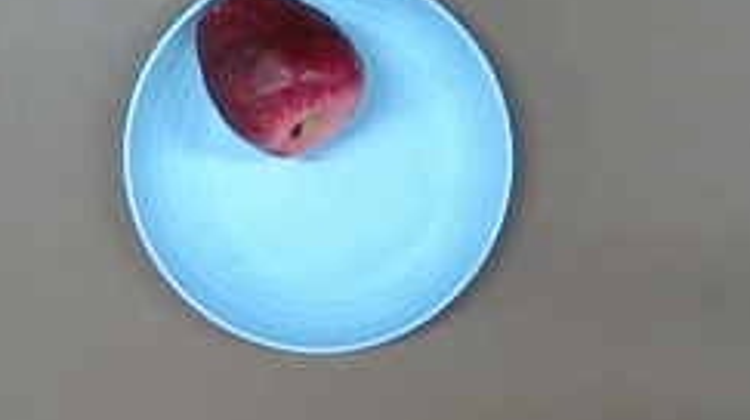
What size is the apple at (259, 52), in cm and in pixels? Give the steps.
Physical size ≈ 8.2 cm
Edges: (213, 6), (338, 131)
Size in pixels = √((338 − 213)² + (131 − 6)²) = 177 px
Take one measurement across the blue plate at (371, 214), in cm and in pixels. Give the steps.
Physical size ≈ 20.1 cm
Edges: (121, 159), (516, 159)
Size in pixels = 516 − 121 = 395 px
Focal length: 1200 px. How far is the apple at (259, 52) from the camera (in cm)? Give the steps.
Depth = focal length × physical size / size in pixels = 1200 × 8.2 / 177 = 55.6 cm
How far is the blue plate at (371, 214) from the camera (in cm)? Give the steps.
Depth = focal length × physical size / size in pixels = 1200 × 20.1 / 395 = 61.1 cm
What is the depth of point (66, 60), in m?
0.624
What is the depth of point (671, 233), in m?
0.631
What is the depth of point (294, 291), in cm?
63.3
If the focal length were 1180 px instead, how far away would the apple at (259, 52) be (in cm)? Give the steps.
Depth = focal length × physical size / size in pixels = 1180 × 8.2 / 177 = 54.7 cm
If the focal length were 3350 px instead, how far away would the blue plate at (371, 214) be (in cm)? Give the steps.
Depth = focal length × physical size / size in pixels = 3350 × 20.1 / 395 = 170.5 cm
